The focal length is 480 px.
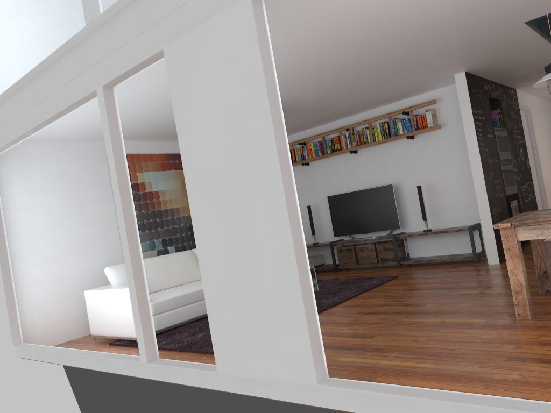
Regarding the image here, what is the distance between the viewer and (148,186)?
7.02 m

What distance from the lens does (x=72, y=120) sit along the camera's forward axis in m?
5.29

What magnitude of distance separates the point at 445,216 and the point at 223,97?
5.18 meters

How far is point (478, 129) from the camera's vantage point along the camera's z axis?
618 centimetres

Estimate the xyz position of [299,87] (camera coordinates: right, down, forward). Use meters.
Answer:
(0.28, -1.38, 5.52)

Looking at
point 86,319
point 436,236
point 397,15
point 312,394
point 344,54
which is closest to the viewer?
point 312,394

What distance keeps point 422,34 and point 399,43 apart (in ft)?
0.74

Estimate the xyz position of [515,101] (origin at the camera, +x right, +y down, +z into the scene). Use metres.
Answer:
(3.96, -1.73, 7.87)

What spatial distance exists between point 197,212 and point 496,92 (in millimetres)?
5816

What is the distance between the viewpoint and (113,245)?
6.48m

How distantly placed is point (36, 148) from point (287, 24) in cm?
384

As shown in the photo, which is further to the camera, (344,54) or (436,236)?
(436,236)

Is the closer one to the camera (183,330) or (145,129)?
(183,330)

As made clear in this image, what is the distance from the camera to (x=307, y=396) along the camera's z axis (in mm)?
2677

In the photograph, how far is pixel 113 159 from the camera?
356cm

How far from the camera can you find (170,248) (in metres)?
7.15

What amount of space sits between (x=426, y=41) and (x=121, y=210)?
10.7ft

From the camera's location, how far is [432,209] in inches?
281

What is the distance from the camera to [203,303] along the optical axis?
223 inches

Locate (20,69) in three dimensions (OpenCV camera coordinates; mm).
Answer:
(-3143, -1689, 5886)

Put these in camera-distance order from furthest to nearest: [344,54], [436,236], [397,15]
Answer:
1. [436,236]
2. [344,54]
3. [397,15]

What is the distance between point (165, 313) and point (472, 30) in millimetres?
4259
